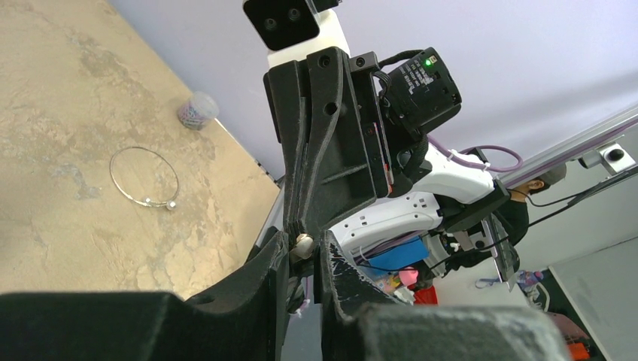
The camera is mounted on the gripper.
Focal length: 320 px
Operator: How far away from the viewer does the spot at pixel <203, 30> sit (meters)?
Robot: 0.684m
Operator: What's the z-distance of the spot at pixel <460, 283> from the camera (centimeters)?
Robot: 289.4cm
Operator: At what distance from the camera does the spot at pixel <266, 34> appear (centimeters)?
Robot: 22.2cm
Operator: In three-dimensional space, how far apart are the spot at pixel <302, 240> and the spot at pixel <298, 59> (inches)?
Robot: 5.6in
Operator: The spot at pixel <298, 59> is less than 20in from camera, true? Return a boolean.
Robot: True
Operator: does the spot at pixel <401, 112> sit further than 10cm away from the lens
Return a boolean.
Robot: True
